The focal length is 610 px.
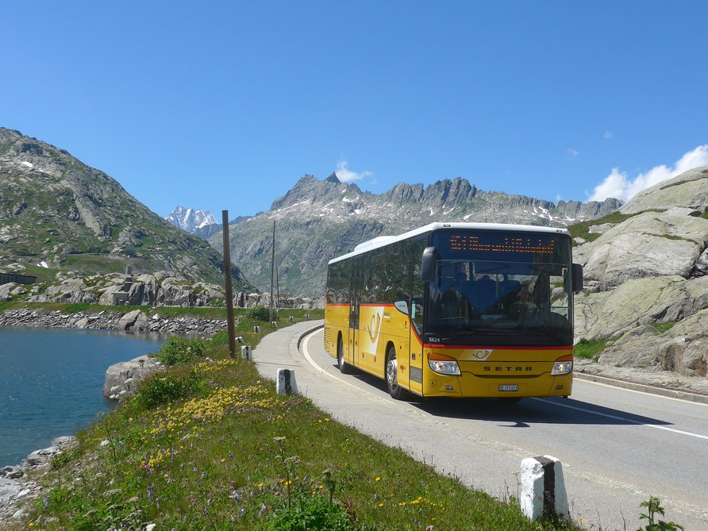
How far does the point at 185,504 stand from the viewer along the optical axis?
7353mm

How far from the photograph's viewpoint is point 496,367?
505 inches

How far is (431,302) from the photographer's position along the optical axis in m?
13.0

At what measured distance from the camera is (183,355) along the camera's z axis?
26.8 m

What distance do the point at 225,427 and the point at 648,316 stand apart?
68.5 feet

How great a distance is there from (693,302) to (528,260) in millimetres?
15121

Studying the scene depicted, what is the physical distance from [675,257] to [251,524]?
2913cm

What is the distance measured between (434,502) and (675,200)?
1958 inches

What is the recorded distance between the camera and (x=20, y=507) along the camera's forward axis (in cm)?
1091

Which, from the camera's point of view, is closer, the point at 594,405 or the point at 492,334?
the point at 492,334

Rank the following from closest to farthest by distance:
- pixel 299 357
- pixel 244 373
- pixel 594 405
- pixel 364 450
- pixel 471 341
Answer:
pixel 364 450
pixel 471 341
pixel 594 405
pixel 244 373
pixel 299 357

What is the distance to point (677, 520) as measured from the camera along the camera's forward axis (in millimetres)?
6411

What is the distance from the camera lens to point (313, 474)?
7479 millimetres

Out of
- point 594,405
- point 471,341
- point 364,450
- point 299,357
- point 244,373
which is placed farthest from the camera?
point 299,357

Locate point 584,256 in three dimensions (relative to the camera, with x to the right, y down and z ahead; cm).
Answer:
(1359, -51, 3550)

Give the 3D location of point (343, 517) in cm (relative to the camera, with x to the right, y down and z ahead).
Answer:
(-7, 191, 469)

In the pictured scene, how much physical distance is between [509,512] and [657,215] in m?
36.3

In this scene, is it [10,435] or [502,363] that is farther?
[10,435]

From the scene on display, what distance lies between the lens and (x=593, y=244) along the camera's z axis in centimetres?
3663

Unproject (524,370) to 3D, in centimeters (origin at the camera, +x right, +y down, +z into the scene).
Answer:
(360, 221, 1284)

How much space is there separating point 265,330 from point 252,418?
4010 cm

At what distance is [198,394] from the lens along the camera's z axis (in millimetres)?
16534

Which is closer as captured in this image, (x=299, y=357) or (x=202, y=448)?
(x=202, y=448)
